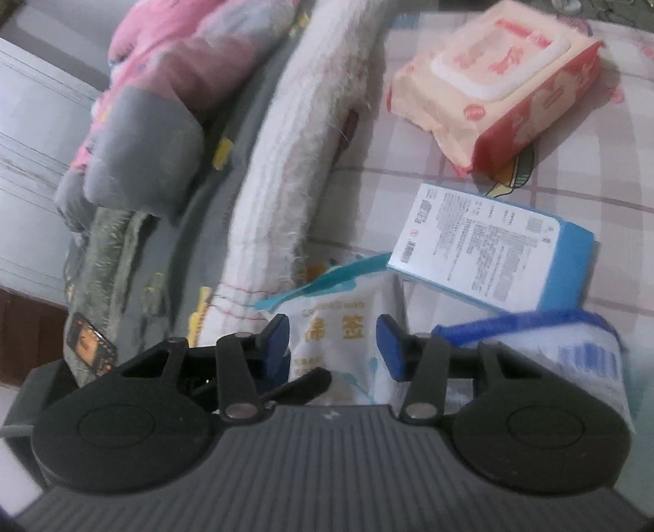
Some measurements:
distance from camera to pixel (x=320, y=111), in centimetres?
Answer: 24.7 centimetres
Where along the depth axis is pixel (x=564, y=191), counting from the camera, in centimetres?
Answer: 17.0 centimetres
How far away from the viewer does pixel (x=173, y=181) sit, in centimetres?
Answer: 35.1 centimetres
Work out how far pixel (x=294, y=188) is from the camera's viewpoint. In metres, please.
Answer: 0.229 metres
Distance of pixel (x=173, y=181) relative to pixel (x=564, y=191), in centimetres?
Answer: 42.0 centimetres
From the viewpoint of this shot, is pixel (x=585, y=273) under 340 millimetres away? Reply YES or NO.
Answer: YES
